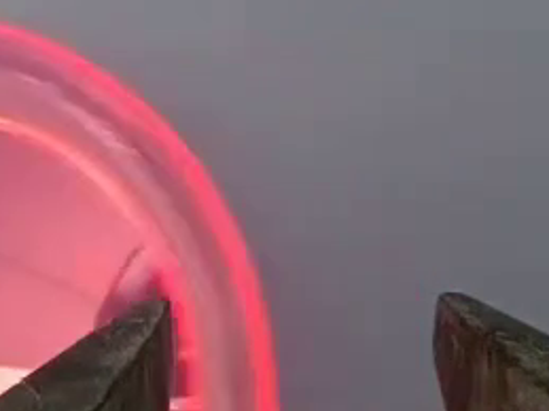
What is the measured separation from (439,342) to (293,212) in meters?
0.044

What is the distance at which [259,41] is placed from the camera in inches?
5.53

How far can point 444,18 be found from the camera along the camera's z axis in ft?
0.443

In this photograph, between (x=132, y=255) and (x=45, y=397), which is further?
(x=132, y=255)

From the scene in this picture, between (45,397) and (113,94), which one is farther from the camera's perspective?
(113,94)

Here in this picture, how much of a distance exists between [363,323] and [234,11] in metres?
0.068

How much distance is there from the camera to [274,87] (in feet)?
0.458

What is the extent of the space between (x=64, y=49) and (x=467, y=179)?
0.285 ft

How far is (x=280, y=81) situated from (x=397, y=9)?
27mm

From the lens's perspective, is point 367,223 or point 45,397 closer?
point 45,397

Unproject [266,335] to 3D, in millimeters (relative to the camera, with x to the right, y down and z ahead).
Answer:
(-2, 26, 139)

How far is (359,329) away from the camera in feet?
0.447

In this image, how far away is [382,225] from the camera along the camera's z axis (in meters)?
0.136

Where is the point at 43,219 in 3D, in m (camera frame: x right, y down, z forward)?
(-0.050, 0.003, 0.148)

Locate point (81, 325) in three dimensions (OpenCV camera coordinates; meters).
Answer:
(-0.041, 0.026, 0.146)

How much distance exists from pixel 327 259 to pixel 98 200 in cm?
5.0

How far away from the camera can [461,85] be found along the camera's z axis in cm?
13.4

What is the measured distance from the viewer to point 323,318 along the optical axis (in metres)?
0.137

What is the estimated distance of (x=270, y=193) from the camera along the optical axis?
0.139 meters

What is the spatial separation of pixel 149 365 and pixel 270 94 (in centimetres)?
7.0

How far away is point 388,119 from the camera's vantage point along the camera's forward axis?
0.136m
